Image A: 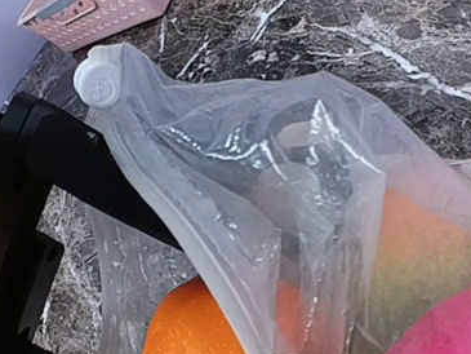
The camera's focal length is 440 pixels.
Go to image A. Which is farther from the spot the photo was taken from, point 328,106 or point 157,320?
point 328,106

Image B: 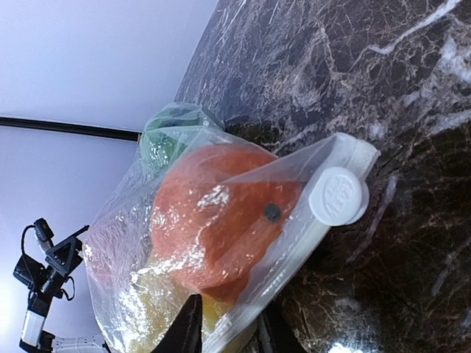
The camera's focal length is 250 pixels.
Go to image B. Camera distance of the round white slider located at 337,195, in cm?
6.2

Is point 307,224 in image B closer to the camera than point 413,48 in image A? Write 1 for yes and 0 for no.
1

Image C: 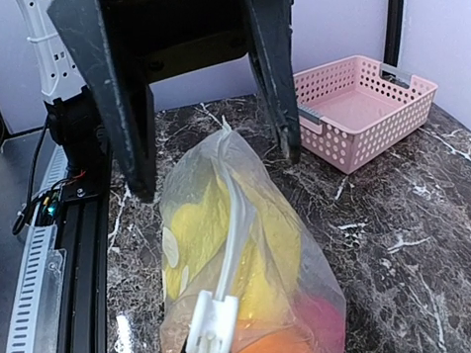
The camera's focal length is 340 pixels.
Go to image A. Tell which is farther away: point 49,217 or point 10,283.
point 49,217

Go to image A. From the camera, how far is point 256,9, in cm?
33.5

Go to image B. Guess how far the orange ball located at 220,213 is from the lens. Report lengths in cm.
8.5

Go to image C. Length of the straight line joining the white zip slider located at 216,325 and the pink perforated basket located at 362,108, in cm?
66.1

